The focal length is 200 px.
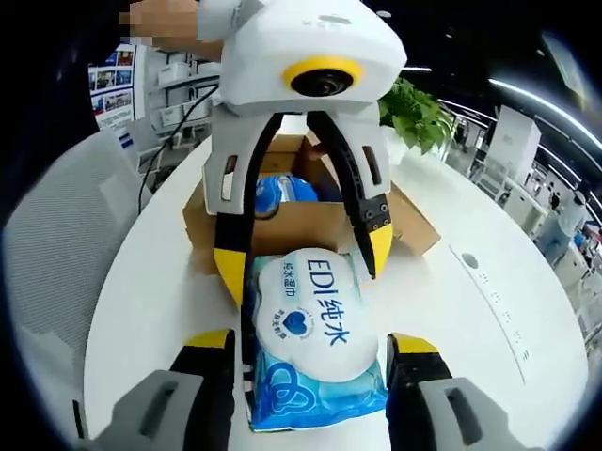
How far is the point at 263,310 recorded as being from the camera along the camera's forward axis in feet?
0.377

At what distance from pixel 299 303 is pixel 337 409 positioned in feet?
0.242

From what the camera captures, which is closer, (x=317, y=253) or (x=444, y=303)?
(x=317, y=253)

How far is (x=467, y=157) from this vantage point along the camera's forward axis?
3.703 m

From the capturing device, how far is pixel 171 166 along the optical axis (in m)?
1.402

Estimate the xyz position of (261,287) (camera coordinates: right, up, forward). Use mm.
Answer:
(-33, -31, 130)

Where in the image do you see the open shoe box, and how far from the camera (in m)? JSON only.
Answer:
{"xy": [282, 221], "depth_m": 0.177}

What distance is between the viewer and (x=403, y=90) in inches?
15.85

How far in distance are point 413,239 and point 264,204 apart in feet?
0.606

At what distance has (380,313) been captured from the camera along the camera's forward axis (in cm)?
19.5

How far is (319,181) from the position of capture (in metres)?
0.269

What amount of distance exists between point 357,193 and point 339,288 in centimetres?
6.8

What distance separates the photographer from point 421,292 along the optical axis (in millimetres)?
219

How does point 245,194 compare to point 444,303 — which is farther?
point 444,303

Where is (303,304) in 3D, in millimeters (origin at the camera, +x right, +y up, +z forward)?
(-5, -40, 122)

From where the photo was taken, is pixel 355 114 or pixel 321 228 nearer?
pixel 355 114

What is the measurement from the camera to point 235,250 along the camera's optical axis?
11.3 cm

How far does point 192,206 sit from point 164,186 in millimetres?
336
